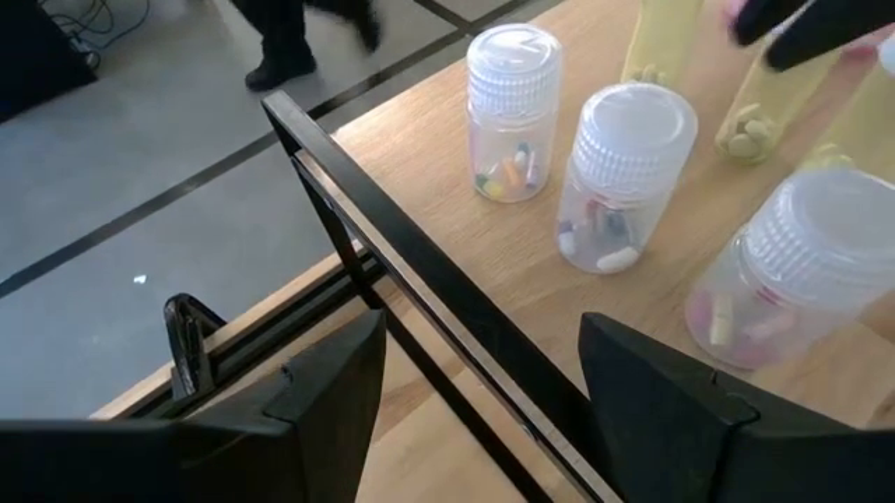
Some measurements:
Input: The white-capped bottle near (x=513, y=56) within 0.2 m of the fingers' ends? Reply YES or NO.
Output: YES.
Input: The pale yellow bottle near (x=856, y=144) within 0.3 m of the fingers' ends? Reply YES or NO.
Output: YES.
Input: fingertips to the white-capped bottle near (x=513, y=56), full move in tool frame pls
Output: 0.010 m to the right; 0.066 m up; 0.067 m forward.
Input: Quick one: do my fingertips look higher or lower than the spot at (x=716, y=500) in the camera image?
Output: Higher.
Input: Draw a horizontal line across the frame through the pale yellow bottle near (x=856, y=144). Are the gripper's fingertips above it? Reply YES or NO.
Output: NO.
